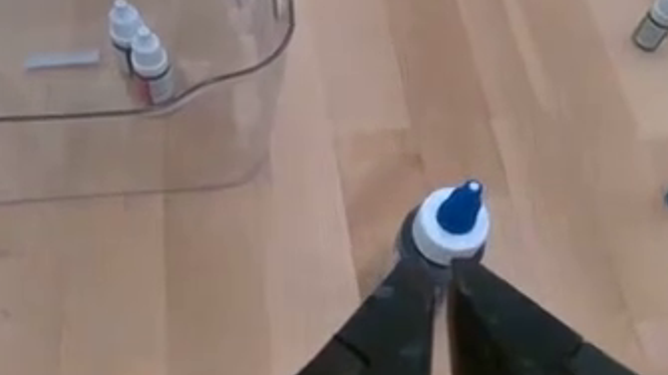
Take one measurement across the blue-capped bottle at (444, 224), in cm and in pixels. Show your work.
Actual size ≈ 2.9 cm
Endpoints: (423, 203), (478, 258)
Apparent size = √((478 - 423)² + (258 - 203)²) = 78 px
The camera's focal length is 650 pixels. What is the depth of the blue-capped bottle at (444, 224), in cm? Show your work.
Depth = focal length × actual size / apparent size = 650 × 2.9 / 78 = 24.2 cm
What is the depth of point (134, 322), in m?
0.292
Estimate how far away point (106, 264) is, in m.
0.303
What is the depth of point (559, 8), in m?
0.429
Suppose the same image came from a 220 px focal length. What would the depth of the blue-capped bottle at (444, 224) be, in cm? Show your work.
Depth = focal length × actual size / apparent size = 220 × 2.9 / 78 = 8.2 cm
